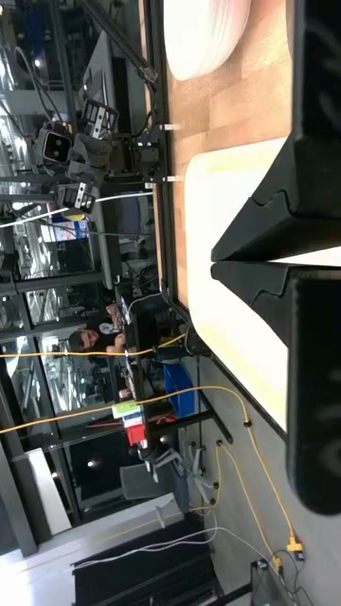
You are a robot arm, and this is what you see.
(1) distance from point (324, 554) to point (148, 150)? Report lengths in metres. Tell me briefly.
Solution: Straight line: 2.47 metres.
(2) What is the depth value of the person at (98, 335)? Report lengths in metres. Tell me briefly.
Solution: Roughly 2.26 metres from the viewpoint.
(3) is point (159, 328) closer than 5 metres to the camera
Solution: yes
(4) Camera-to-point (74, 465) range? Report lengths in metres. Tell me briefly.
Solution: 4.42 metres or so.
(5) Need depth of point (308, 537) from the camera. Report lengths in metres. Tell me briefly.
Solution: Maybe 2.02 metres.
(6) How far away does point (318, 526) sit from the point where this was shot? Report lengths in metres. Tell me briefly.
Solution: About 1.89 metres from the camera.
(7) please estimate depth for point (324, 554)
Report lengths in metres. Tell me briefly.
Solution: Close to 1.89 metres.
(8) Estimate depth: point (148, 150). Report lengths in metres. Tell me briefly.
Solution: Close to 0.69 metres.
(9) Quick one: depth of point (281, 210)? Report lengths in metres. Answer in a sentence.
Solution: The depth is 0.06 metres.
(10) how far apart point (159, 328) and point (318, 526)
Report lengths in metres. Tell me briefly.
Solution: approx 1.64 metres
